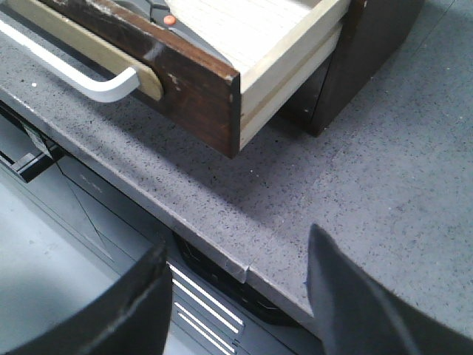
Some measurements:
### Compared with the spot now at the image centre, does the scissors at x=150, y=12 slip out of the picture later or earlier when the camera turns right?
Earlier.

### Which half of the frame is the better place to drop a tool that must not touch the scissors at x=150, y=12, left or right?
Right.

